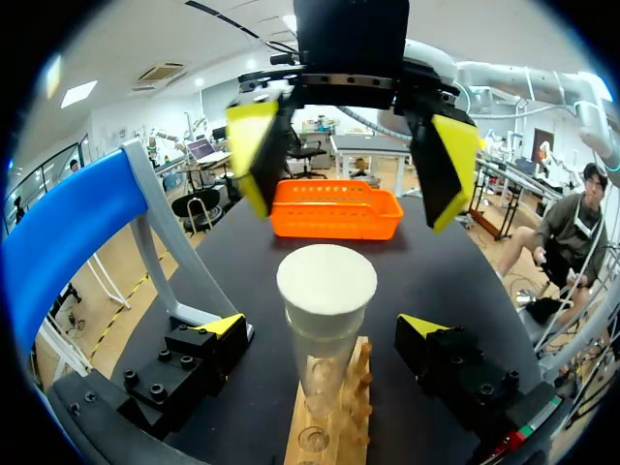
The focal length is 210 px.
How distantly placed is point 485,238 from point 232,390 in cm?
246.3

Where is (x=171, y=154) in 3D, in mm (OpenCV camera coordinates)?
(-2970, -1760, 3064)

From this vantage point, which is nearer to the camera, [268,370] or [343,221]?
[268,370]

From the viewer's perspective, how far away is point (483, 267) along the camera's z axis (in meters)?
0.341

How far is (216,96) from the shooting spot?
13.773ft

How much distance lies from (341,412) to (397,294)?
20.7 centimetres

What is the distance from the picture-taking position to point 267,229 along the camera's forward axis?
0.494m

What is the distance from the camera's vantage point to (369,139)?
6.770 ft

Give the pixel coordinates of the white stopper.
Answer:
(325, 281)

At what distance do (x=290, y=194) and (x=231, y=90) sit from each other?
19.300ft

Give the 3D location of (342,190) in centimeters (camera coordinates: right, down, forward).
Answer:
(5.8, -13.1, 51.1)

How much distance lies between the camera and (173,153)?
307.2 cm

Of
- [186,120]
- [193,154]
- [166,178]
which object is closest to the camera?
[193,154]

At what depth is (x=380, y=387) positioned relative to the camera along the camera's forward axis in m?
0.190

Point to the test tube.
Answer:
(324, 372)

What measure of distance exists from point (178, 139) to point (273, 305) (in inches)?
105.05

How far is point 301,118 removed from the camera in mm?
4183

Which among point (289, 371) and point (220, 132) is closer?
point (289, 371)

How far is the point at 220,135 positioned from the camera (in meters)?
4.729
